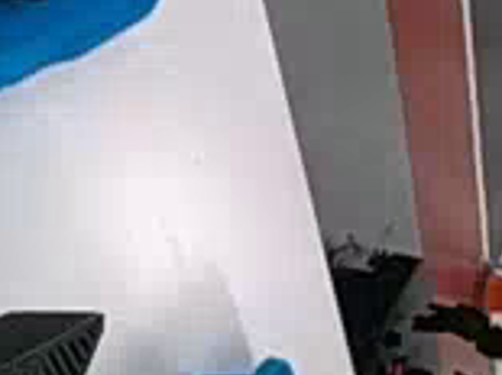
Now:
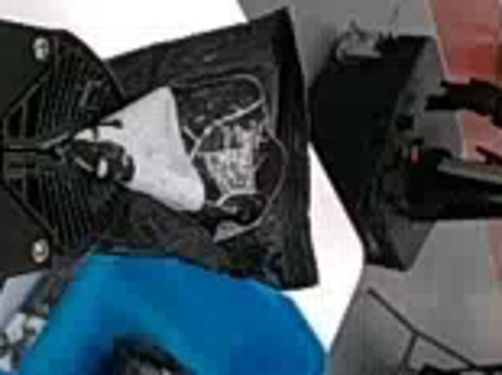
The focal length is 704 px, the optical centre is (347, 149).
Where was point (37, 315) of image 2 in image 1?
out of view
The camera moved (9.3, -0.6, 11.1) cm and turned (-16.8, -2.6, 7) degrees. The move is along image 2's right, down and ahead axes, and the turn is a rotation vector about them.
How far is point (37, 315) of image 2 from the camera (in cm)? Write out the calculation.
Same point in image 1: out of view, so can't triangulate
Depth by eye ≈ 42.1 cm
